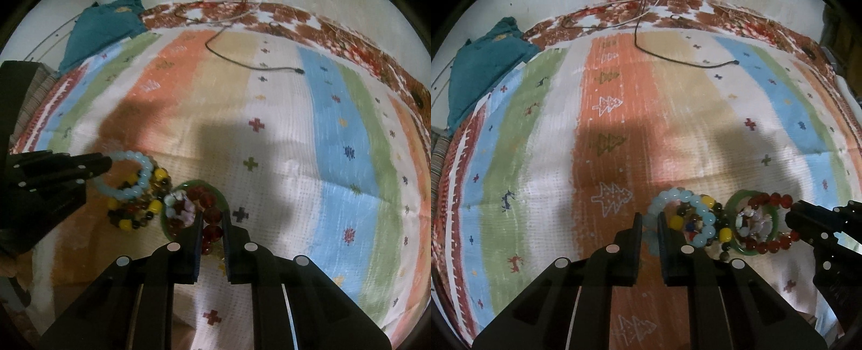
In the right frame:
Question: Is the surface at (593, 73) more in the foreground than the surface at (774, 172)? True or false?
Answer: false

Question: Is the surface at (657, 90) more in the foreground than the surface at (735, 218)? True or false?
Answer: false

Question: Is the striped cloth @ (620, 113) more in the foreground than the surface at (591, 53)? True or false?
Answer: true

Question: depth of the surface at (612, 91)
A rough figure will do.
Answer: about 0.21 m

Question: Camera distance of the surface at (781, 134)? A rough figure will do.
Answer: about 0.18 m

